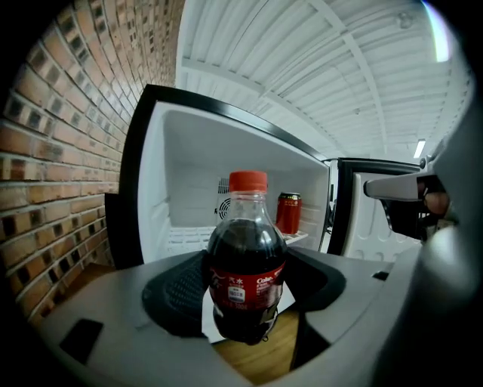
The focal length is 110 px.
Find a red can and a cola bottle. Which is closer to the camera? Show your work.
Red can: at (289, 205), depth ≈ 27.6 cm
Cola bottle: at (247, 250), depth ≈ 7.5 cm
Depths: 7.5 < 27.6
Answer: cola bottle
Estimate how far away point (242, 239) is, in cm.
8.0
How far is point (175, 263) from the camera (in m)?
0.067
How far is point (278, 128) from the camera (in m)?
0.160
